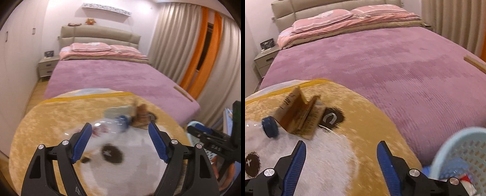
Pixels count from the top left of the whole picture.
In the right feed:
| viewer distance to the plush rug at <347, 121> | 24.9 cm |
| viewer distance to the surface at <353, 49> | 102.5 cm |
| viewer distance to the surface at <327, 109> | 27.4 cm |
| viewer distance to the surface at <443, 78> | 69.0 cm |
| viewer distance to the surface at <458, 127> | 45.8 cm |
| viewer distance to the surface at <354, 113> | 26.2 cm |
